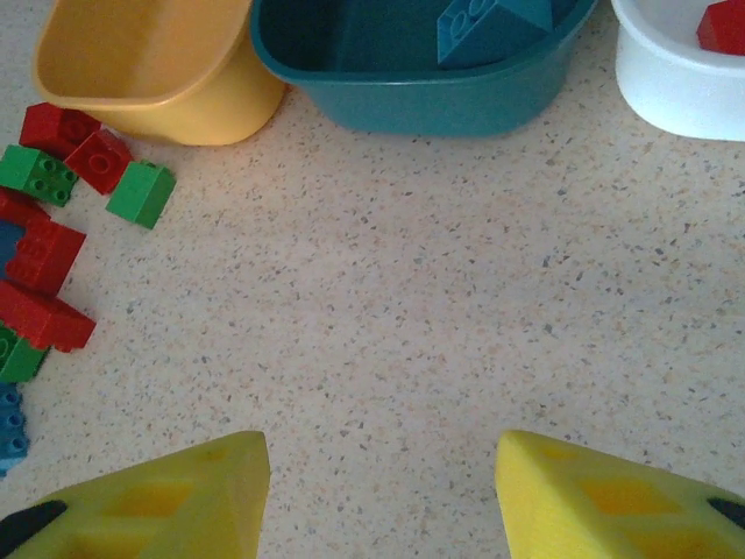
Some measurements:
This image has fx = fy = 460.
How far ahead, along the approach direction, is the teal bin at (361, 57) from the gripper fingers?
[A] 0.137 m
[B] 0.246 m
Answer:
[B]
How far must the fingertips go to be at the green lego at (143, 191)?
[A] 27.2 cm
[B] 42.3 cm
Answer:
[A]
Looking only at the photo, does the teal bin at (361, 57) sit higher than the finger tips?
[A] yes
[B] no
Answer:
[A]
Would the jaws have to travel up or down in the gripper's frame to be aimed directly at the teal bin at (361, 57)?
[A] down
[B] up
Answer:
[B]
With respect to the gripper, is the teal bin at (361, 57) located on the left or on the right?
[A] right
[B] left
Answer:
[B]
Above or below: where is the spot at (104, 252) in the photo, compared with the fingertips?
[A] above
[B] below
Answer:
[A]
